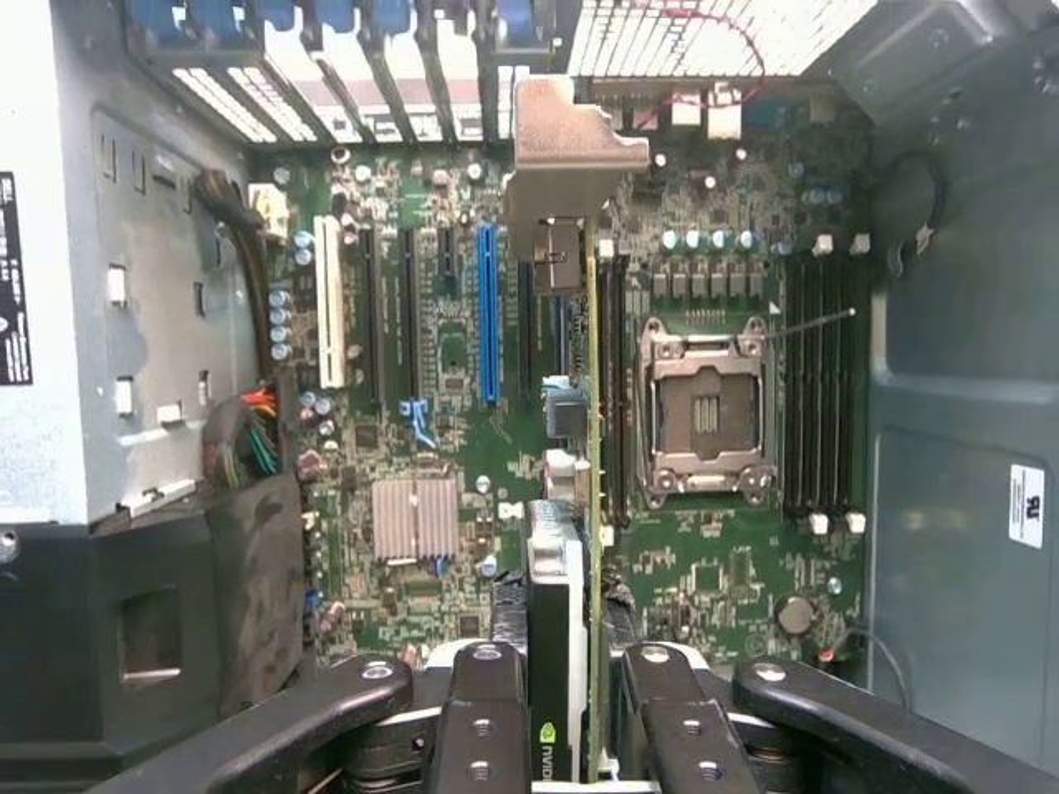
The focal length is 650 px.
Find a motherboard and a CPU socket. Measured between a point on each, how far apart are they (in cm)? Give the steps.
Motherboard: at (439, 371), depth ≈ 34.5 cm
CPU socket: at (704, 422), depth ≈ 35.0 cm
Gap in the image plane ≈ 14.4 cm
Depth gap = 35.0 - 34.5 = 0.5 cm
Distance = √(gap in the image plane² + depth gap²) = √(14.4² + 0.5²) = 14.4 cm
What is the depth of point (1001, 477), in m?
0.261
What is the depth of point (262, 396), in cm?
31.1
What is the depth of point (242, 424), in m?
0.292
